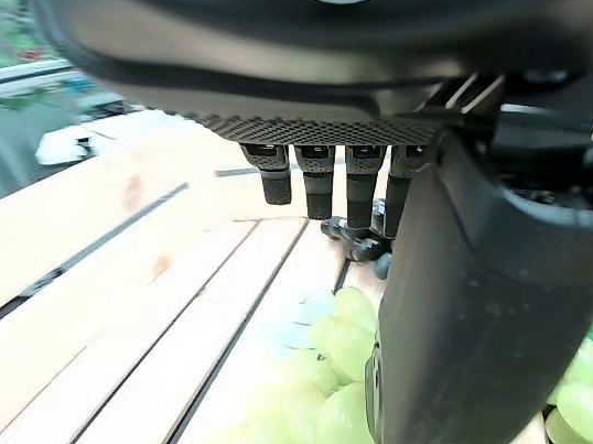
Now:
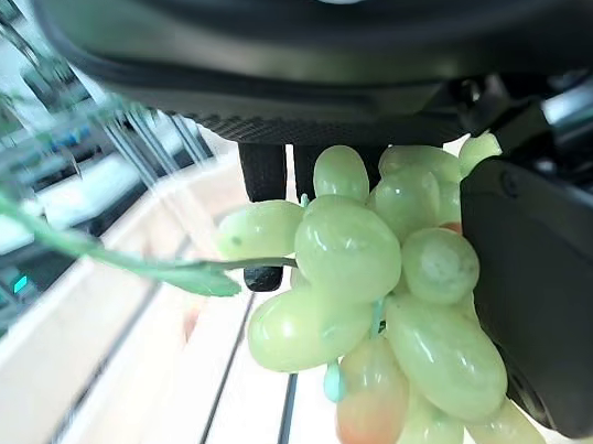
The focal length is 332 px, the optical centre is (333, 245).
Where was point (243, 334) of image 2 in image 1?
[200, 298]
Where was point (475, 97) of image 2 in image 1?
on the gripper
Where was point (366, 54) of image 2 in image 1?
on the gripper
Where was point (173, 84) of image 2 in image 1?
on the gripper
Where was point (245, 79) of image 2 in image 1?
on the gripper
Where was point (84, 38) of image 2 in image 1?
on the gripper
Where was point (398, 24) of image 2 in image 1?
on the gripper
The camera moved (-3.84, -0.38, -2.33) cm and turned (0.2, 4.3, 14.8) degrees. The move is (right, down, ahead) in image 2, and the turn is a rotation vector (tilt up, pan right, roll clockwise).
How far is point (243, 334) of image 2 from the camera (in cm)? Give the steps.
Match in image 1: (200, 298)
Lens distortion: small
Without the rotation = (200, 298) rotated by (-0.2, -4.3, -14.8) degrees = (189, 337)
Shift in x = 189 - 243 = -54 px
Pixels from centre = 189 - 333 = -144 px
Depth = (focal length * move right - pixels from centre * move ahead) / shift = (332 * (-3.84) - (-144) * (-2.33)) / (-54) = (-1274.88 - 335.52) / (-54) = -1610.4 / (-54) = 29.8 cm
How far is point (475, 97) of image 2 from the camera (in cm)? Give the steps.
Match in image 1: it moves with the camera, so can't triangulate
Depth ≈ 5.7 cm
